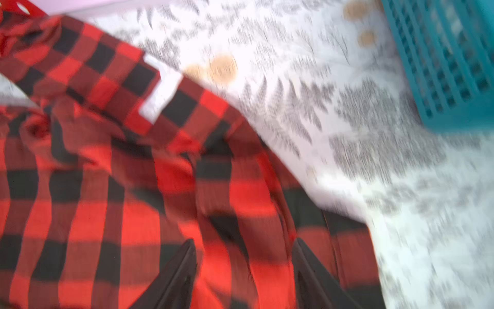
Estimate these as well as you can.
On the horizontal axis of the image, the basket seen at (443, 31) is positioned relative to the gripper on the right.
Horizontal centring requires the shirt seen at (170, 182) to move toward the right.
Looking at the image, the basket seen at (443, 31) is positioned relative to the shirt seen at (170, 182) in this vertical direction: up.
